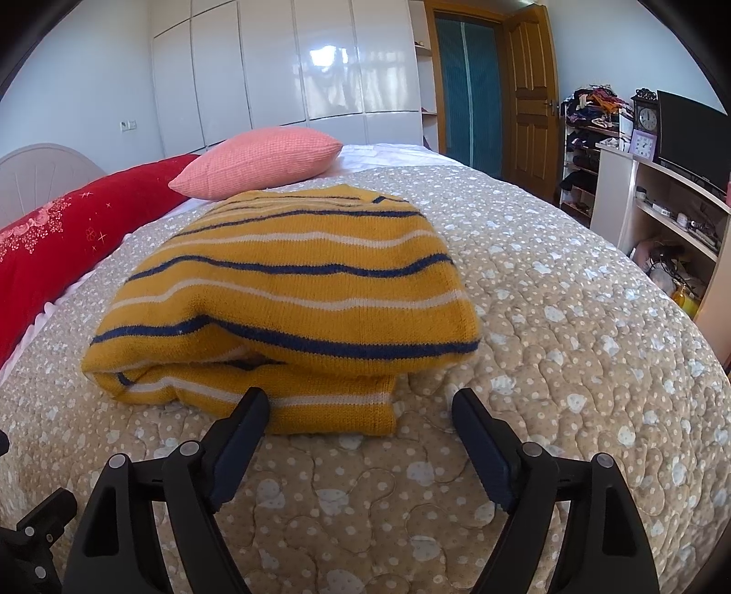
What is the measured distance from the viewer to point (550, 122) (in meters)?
1.75

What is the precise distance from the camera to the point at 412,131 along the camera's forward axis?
215.2 cm

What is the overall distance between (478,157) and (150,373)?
3.73 m

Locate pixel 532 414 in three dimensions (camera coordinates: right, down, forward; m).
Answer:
(0.084, 0.050, 0.114)

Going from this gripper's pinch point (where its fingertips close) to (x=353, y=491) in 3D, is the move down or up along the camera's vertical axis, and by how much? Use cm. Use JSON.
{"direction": "down", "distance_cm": 3.9}

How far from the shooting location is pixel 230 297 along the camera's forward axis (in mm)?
107

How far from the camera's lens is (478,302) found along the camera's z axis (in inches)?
7.29

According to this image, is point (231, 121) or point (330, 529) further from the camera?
point (231, 121)

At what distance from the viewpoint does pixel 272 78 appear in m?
1.64

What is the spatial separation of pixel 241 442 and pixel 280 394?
3.7 cm

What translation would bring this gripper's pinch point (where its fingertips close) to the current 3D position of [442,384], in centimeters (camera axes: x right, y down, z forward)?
(4.1, 0.1, 0.8)

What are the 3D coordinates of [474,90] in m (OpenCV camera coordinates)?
(1.329, -2.603, 2.329)

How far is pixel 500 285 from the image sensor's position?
0.658 feet

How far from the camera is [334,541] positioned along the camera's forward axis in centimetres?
8.5

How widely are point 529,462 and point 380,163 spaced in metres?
0.79

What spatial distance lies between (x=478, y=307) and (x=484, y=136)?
3.61 meters

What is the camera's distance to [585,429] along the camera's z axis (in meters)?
0.10

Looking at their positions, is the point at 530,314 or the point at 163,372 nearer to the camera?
the point at 163,372

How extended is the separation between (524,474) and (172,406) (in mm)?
173

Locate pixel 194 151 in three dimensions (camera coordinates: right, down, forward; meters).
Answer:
(-1.437, -1.393, 1.838)

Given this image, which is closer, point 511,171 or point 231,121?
point 231,121

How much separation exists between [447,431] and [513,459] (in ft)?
0.18

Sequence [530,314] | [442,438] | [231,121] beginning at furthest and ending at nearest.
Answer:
[231,121] > [530,314] > [442,438]

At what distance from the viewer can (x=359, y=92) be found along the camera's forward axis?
6.094ft

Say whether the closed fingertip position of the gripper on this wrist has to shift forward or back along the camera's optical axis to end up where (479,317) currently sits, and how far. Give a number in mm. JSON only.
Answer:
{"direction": "forward", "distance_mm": 44}

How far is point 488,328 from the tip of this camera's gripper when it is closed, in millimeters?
90

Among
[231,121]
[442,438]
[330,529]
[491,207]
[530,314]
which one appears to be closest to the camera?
[330,529]
